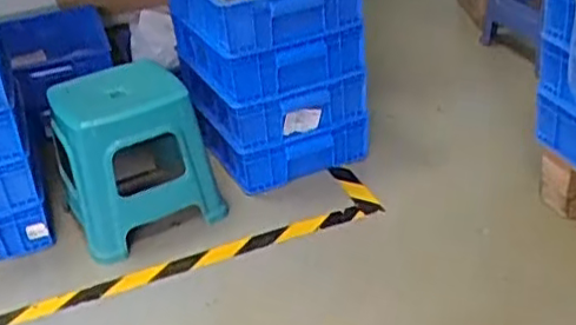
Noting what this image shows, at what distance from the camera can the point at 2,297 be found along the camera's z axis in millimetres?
1339

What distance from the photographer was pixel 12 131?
3.926ft

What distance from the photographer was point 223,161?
1.417m

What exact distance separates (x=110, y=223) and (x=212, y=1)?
1.368 ft

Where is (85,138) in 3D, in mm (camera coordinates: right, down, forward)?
(-328, -39, 1165)

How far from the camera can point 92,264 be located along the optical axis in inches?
51.04

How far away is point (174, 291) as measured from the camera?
121.1 cm

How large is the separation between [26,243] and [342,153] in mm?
626

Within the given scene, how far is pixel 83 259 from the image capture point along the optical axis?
1296 mm

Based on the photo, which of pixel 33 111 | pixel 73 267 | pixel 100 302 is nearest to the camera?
pixel 100 302

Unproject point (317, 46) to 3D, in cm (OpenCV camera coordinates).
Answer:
(5.2, -20.7, 129.1)

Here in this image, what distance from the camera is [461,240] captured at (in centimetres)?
134.4

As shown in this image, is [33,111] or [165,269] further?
[33,111]

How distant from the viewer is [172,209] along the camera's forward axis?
1307 millimetres

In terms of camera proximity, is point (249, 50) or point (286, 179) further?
point (286, 179)

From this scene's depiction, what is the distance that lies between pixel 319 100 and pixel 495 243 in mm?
421

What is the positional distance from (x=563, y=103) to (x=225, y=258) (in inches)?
24.90

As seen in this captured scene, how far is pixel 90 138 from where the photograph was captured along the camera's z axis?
1163 mm

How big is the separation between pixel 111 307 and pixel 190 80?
18.58 inches

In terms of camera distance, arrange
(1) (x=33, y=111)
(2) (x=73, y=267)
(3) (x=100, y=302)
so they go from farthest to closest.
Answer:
(1) (x=33, y=111), (2) (x=73, y=267), (3) (x=100, y=302)

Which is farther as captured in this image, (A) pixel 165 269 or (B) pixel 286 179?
(B) pixel 286 179

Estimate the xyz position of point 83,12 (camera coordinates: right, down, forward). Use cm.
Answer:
(-48.8, -35.7, 170.9)

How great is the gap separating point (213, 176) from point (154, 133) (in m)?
0.157
